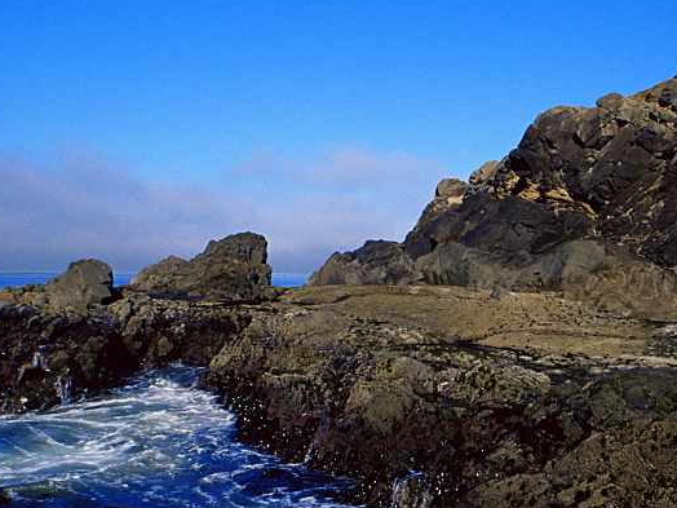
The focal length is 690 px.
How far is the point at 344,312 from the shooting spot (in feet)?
83.7

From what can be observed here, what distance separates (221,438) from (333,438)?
354cm

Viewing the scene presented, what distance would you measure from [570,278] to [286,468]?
1640cm

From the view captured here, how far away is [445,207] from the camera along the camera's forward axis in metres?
40.4

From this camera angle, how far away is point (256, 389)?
59.3ft

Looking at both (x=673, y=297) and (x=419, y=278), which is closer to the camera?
(x=673, y=297)

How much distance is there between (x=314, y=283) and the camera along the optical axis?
37.9 meters

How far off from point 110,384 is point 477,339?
430 inches

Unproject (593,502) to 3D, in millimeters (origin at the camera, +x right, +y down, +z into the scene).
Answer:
(3606, 3519, 9254)

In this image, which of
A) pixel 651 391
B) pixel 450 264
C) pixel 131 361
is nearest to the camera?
pixel 651 391

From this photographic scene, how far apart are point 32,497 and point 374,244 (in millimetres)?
27562

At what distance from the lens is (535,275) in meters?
27.3

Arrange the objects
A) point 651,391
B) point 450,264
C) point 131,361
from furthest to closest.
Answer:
1. point 450,264
2. point 131,361
3. point 651,391

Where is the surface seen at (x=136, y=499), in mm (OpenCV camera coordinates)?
(-3318, 4128, 12084)

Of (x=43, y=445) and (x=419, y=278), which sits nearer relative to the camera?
(x=43, y=445)

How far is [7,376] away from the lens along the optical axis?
20161 mm

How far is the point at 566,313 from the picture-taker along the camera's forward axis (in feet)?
75.9

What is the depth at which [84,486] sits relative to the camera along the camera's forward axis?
503 inches

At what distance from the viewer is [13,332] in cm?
2176

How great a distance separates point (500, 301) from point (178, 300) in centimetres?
1409

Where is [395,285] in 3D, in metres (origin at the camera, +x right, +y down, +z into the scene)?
(2.66, 1.41, 31.01)

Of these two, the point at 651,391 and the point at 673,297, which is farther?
the point at 673,297

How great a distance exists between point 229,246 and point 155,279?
4.43 meters
